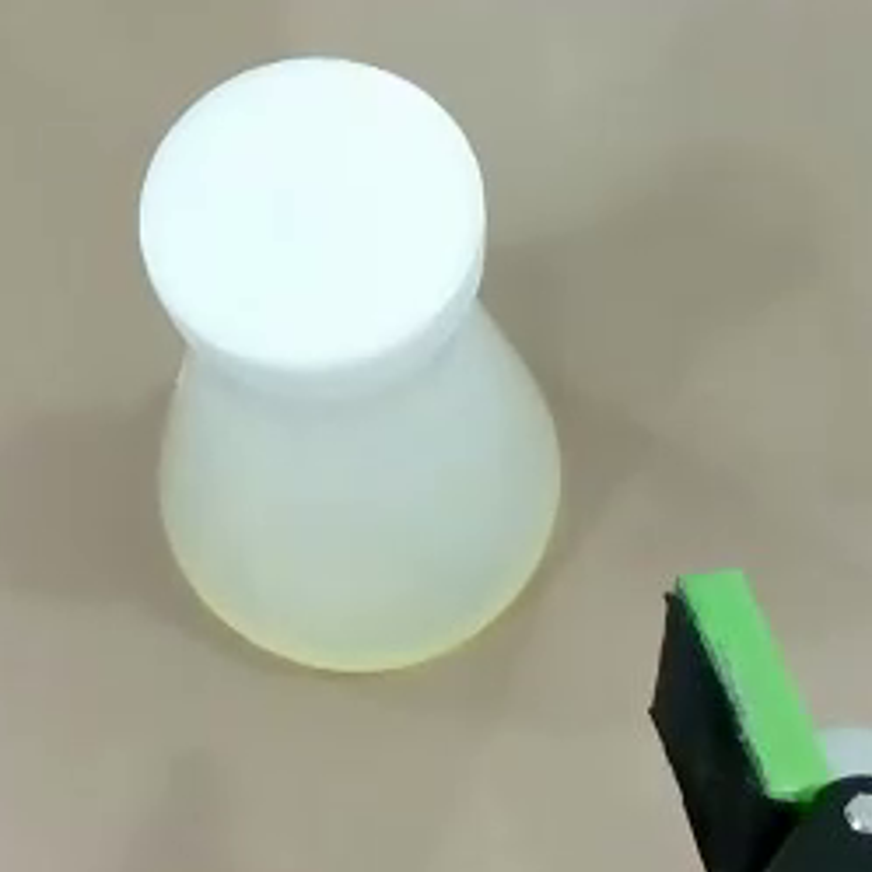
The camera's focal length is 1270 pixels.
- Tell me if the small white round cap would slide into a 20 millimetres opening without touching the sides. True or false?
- False
